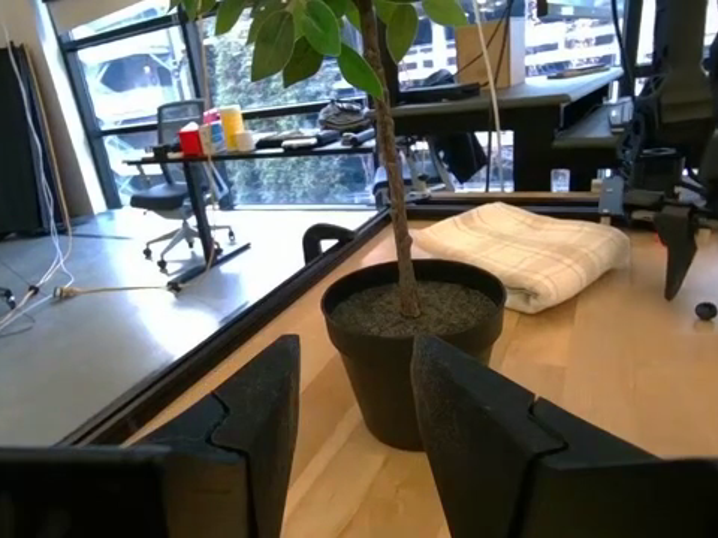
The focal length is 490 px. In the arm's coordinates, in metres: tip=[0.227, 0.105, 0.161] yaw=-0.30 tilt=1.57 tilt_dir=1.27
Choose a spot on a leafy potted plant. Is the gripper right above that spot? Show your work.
Leafy potted plant: at (406, 298)
Going straight down, the gripper lands: below the image
Error right in the image ≈ 0.041 m
Error up in the image ≈ 0.205 m
Image right, in the arm's axes = (cos(yaw), sin(yaw)) = (cos(-0.30), sin(-0.30)) = (0.955, -0.296)
Image up, in the arm's axes = (-sin(yaw), cos(yaw)) = (0.296, 0.955)
Move = error right × image right + error up × image up = 0.041 × (0.955, -0.296) + 0.205 × (0.296, 0.955) = (0.100, 0.184) m
Goal = tip + move = (0.227, 0.105) + (0.100, 0.184) = (0.327, 0.289) m
Distance to move = √(0.100² + 0.184²) = 0.209 m
Lined up (within 0.02 m)? 0.209 ≥ 0.02, so no
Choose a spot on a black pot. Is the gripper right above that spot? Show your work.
Black pot: at (376, 356)
Going straight down, the gripper lands: below the image
Error right in the image ≈ 0.015 m
Error up in the image ≈ 0.155 m
Image right, in the arm's axes = (cos(yaw), sin(yaw)) = (cos(-0.30), sin(-0.30)) = (0.955, -0.296)
Image up, in the arm's axes = (-sin(yaw), cos(yaw)) = (0.296, 0.955)
Move = error right × image right + error up × image up = 0.015 × (0.955, -0.296) + 0.155 × (0.296, 0.955) = (0.060, 0.144) m
Goal = tip + move = (0.227, 0.105) + (0.060, 0.144) = (0.287, 0.249) m
Distance to move = √(0.060² + 0.144²) = 0.156 m
Lined up (within 0.02 m)? 0.156 ≥ 0.02, so no
